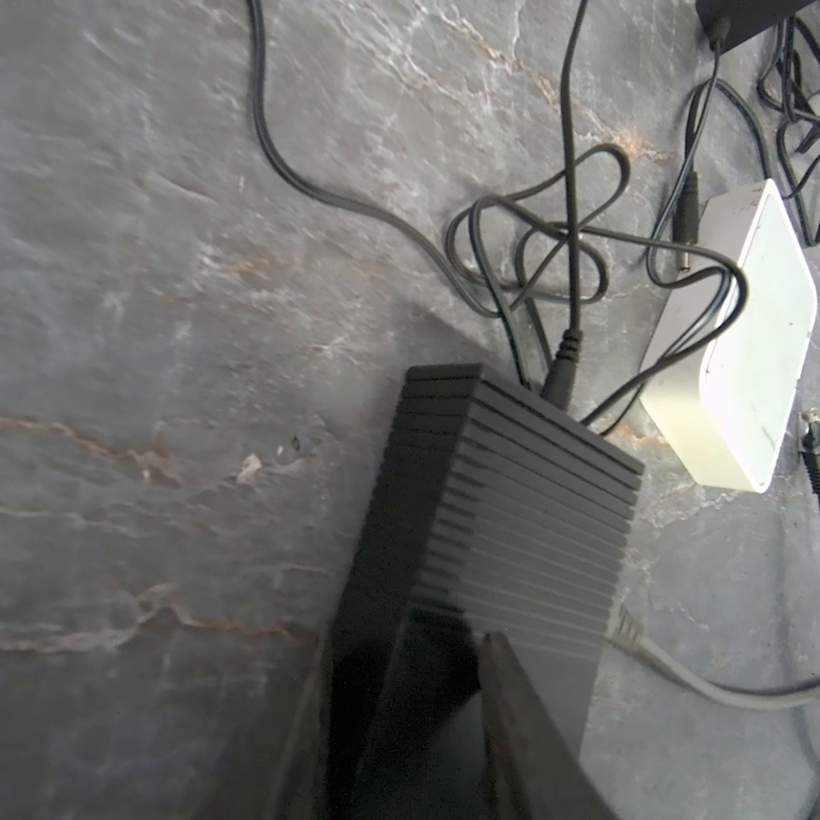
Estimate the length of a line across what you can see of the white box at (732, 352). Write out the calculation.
Actual span ≈ 11.3 cm
Edges: (693, 478), (781, 199)
Apparent span = √((781 - 693)² + (478 - 199)²) = 293 px
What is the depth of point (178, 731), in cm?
9.1
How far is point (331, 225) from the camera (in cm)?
10.8
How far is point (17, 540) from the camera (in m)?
0.078
